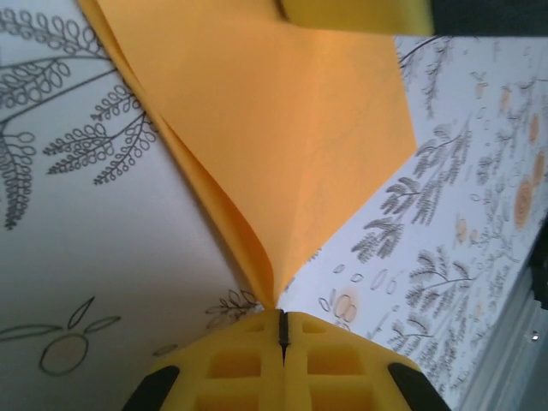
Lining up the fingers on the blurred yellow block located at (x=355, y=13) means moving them 1.6 centimeters right and 7.8 centimeters up.
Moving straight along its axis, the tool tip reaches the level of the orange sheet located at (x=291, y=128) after 2.8 centimeters.
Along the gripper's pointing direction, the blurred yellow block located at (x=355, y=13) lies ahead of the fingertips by 1.5 centimeters.
